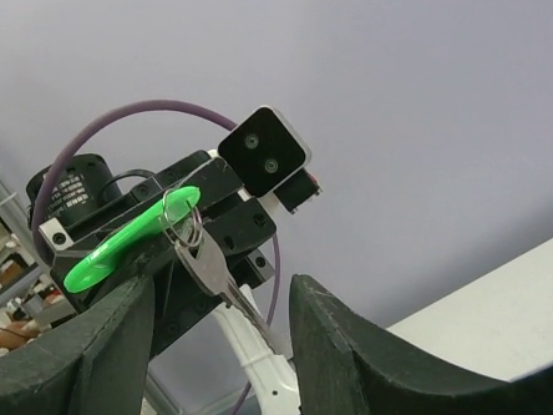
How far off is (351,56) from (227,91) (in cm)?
20.2

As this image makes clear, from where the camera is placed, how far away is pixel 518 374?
685 millimetres

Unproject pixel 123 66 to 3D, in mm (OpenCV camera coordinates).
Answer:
(-234, -216, 739)

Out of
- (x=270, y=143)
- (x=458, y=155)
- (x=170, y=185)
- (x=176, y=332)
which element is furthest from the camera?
(x=458, y=155)

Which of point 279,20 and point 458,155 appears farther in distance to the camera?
point 458,155

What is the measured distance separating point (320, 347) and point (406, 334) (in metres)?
0.807

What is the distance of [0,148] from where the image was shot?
29.40 inches

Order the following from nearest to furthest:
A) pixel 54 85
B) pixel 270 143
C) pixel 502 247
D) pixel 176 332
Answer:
pixel 176 332
pixel 270 143
pixel 54 85
pixel 502 247

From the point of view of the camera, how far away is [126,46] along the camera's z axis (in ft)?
2.397

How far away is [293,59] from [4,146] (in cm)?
47.9

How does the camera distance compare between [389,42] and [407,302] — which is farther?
[407,302]

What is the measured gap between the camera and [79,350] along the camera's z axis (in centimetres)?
8.1

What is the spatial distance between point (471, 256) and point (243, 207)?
77.7 cm

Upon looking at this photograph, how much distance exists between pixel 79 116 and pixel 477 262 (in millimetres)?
743

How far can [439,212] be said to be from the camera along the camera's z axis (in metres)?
0.891

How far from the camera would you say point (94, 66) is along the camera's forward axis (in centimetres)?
73.1

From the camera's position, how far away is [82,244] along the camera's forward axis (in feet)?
0.677

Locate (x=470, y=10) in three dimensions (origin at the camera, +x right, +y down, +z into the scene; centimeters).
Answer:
(29.7, -30.4, 79.2)

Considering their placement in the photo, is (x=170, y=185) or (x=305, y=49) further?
(x=305, y=49)

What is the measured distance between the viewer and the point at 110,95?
74.7 centimetres

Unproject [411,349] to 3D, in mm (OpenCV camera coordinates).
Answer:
(25, 26, 91)

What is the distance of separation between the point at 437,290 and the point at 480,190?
0.200m

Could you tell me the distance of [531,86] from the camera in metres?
0.845
